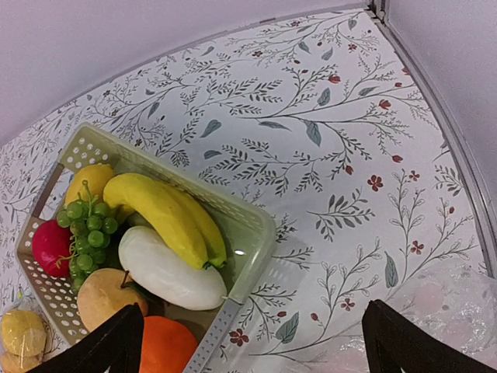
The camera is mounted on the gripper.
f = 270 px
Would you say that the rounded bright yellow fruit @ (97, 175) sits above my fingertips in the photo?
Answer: Yes
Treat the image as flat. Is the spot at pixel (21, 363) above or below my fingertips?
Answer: Below
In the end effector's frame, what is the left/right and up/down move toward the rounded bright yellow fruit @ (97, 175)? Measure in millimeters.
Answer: Left 188 mm, then down 26 mm
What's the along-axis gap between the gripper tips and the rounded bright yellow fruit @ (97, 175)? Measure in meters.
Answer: About 0.207 m
